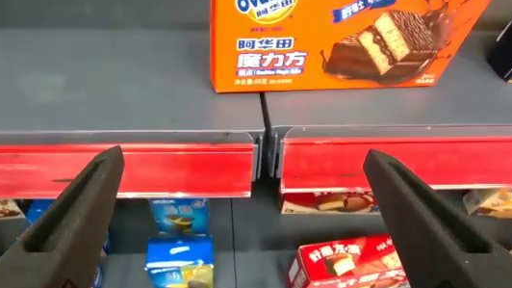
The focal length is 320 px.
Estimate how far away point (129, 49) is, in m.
0.276
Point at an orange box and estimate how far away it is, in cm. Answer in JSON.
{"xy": [296, 41], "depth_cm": 21.0}
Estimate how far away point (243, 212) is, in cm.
64.9
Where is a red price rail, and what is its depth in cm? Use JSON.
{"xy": [452, 127], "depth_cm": 21.7}
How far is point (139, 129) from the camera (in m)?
0.216
